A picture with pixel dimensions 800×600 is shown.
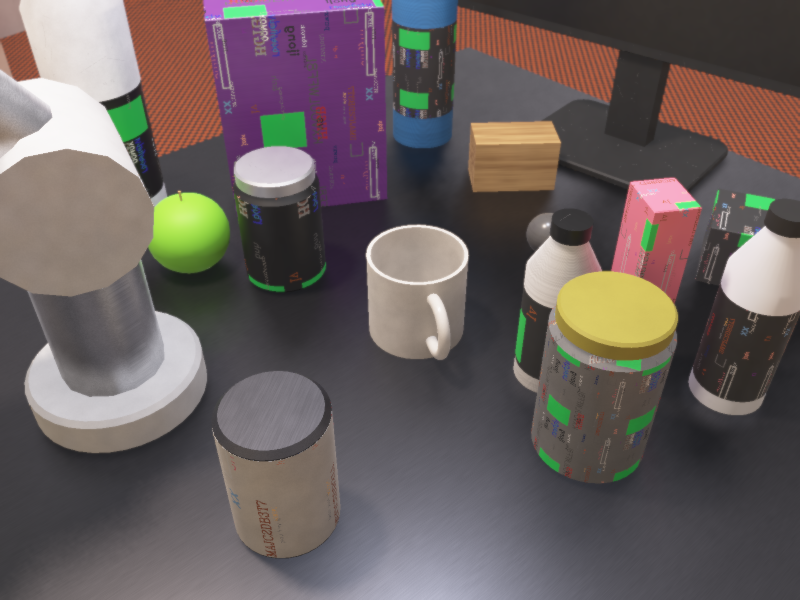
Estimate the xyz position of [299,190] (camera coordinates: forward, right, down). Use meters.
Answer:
(0.675, -0.088, -0.096)

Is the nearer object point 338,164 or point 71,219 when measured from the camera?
point 71,219

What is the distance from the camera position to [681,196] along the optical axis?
0.538m

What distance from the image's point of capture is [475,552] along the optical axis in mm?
520

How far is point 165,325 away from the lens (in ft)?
2.128

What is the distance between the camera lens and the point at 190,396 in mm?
606

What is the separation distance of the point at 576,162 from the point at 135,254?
0.575 metres

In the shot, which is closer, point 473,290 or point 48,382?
point 48,382

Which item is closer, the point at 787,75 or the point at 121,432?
the point at 121,432

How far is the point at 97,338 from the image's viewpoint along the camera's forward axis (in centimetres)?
55.0

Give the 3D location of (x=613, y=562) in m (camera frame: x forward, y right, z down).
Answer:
(0.513, 0.143, 0.176)

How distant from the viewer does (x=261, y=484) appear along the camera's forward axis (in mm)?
462

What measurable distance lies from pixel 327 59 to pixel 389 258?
0.217m

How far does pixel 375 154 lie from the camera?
2.722ft

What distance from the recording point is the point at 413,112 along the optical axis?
36.77 inches

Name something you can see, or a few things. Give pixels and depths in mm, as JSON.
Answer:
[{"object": "bottle", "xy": [751, 316], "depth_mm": 555}, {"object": "jar", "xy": [280, 218], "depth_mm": 679}]

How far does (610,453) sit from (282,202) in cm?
34.3

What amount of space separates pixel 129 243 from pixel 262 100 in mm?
313
